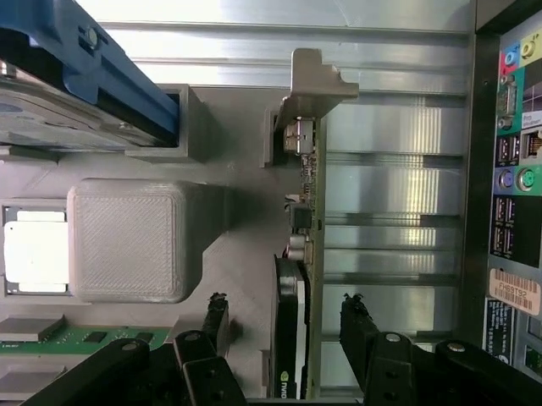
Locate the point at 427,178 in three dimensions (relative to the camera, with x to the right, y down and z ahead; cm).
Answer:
(10.3, -1.9, 21.7)

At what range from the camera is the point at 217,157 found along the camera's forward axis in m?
0.211

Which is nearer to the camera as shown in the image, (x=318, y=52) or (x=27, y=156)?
(x=318, y=52)

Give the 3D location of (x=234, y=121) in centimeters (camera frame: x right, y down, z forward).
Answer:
(-2.3, -5.4, 21.1)

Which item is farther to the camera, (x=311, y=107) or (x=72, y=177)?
(x=72, y=177)

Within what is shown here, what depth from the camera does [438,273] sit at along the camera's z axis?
22.1 cm

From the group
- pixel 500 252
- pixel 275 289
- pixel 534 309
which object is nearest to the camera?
pixel 275 289

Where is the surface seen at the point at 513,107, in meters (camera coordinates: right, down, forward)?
(0.137, -0.056, 0.186)

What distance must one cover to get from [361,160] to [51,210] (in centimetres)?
19.4

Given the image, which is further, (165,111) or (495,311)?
(495,311)

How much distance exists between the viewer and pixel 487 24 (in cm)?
19.1

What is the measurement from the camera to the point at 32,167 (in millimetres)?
208

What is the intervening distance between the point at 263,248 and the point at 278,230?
1.5 centimetres

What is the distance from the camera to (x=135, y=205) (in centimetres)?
7.3

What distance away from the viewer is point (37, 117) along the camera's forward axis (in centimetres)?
11.0

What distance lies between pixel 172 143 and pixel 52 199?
3.57 inches

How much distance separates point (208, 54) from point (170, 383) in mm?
192

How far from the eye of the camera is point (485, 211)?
7.98 inches

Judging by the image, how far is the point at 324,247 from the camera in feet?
0.723

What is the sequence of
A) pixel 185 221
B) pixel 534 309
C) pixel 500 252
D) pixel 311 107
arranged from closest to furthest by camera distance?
pixel 185 221 → pixel 311 107 → pixel 534 309 → pixel 500 252

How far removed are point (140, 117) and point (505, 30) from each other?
208 millimetres

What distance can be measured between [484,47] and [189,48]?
18.2 cm

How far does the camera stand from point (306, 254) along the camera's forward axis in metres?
0.138
